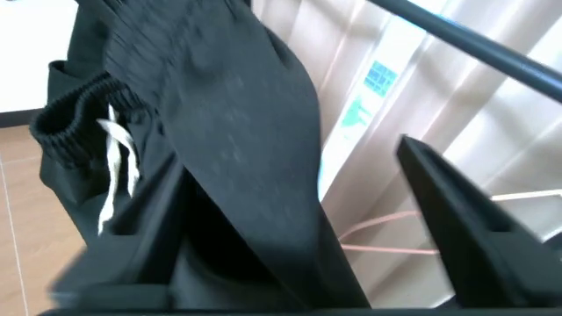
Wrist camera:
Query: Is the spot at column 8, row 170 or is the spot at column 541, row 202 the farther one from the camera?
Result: spot at column 8, row 170
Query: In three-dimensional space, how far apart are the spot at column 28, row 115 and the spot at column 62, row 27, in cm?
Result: 46.3
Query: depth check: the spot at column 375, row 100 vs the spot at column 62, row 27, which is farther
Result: spot at column 62, row 27
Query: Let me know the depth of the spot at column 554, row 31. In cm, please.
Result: 42.3
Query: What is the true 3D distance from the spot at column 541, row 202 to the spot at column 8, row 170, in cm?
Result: 174.8
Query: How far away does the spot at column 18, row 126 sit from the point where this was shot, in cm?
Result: 133.3
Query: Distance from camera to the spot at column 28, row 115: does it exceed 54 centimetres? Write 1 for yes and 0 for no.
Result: 1
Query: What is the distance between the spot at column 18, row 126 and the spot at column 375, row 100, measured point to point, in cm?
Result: 162.9
